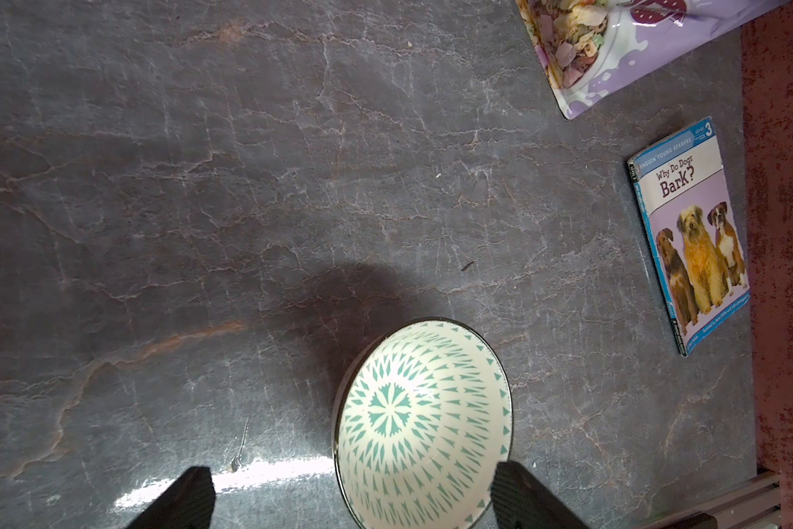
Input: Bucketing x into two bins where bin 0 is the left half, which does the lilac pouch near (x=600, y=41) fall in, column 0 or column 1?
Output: Column 1
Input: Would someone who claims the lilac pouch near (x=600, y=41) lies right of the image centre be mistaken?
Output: No
